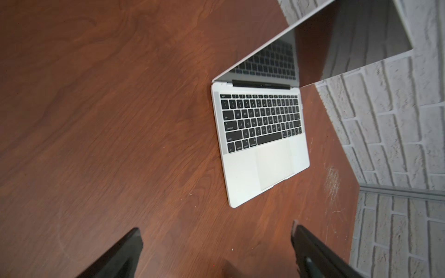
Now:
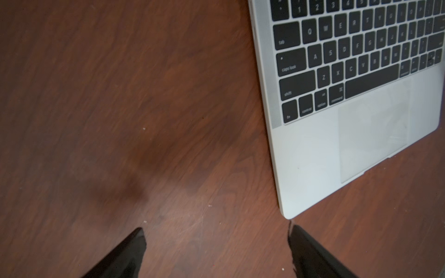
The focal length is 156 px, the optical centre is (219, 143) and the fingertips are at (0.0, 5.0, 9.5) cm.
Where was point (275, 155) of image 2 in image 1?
[225, 169]
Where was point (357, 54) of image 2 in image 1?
[260, 125]
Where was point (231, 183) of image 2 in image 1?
[202, 182]
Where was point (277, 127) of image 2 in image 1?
[225, 154]
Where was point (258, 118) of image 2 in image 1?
[216, 149]
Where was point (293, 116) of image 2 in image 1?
[233, 150]
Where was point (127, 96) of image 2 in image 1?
[159, 132]
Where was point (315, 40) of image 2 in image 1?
[240, 118]
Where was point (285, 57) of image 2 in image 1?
[228, 123]
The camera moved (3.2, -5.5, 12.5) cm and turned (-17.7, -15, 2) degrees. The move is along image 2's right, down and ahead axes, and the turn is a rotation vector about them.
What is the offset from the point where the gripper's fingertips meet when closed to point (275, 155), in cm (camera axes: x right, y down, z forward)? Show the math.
In image 1: (225, 169)
Lens distortion: small
Without the rotation = (225, 169) rotated by (17.7, 15, -2) degrees = (268, 119)
Disparity in y = 119 - 155 = -36 px
Pixels from centre = 119 - 143 = -24 px
Depth = (focal length * move down - pixels from centre * move ahead) / disparity = (156 * (-5.5) - (-24) * 12.5) / (-36) = (-858 - (-300)) / (-36) = -558 / (-36) = 15.5 cm
Right of the camera = (x - centre x) * depth / focal length = (275 - 219) * 15.5 / 156 = 5.6 cm
Down from the camera = (y - centre y) * depth / focal length = (155 - 143) * 15.5 / 156 = 1.2 cm
Offset = (right, down, depth) - fingertips = (5.6, 1.2, 15.5) - (0.0, 5.0, 9.5) = (5.6, -3.8, 6.0) cm
Would closing now pinch that exact spot? no
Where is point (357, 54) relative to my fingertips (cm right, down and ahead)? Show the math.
In image 1: (260, 125)
Lens distortion: small
Without the rotation = (260, 125) rotated by (17.7, 15, -2) degrees = (313, 64)
Disparity in x = 313 - 357 = -44 px
Pixels from centre = 313 - 219 = 94 px
Depth = (focal length * move right - pixels from centre * move ahead) / disparity = (156 * 3.2 - 94 * 12.5) / (-44) = (499.2 - 1175) / (-44) = -675.8 / (-44) = 15.4 cm
Right of the camera ≈ 13.6 cm
Down from the camera ≈ -8.2 cm
Offset = (right, down, depth) - fingertips = (13.6, -8.2, 15.4) - (0.0, 5.0, 9.5) = (13.6, -13.2, 5.9) cm
Would closing now pinch that exact spot? no
